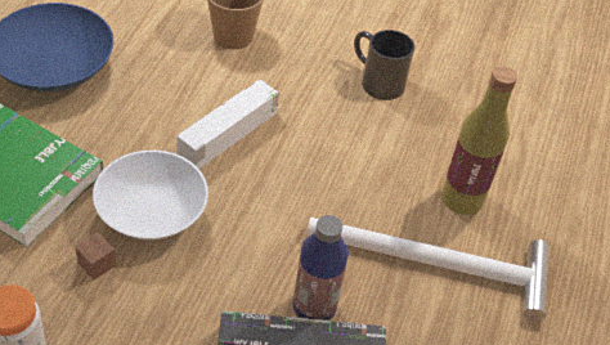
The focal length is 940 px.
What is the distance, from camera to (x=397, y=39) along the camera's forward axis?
1.44m

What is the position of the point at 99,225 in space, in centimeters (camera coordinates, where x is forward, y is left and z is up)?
(123.8, 27.3, -7.1)

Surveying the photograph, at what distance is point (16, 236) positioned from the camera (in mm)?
1202

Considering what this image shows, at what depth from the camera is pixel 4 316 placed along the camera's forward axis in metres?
1.01

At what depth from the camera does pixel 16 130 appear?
51.13 inches

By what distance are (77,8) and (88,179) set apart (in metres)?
0.34

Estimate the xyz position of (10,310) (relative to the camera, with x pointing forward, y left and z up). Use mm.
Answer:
(1019, 325, -153)

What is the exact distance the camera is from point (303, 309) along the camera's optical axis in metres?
1.16

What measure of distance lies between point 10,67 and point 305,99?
0.45m

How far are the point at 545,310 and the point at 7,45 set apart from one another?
34.28 inches

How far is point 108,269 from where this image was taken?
119.0cm

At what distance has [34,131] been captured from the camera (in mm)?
1300

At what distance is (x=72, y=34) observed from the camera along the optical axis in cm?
146.8

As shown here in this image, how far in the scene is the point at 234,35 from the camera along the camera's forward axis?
1.47 m

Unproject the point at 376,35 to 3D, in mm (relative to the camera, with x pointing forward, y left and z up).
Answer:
(1423, -106, 205)
